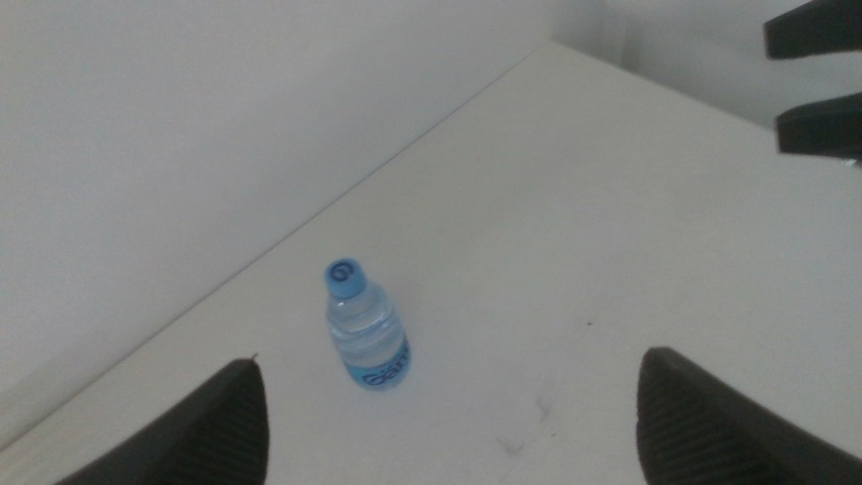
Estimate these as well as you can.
> What distance is the bottle from the robot's fingertips? (in millimetres) Roughly is fine. Return JSON.
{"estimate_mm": 402}
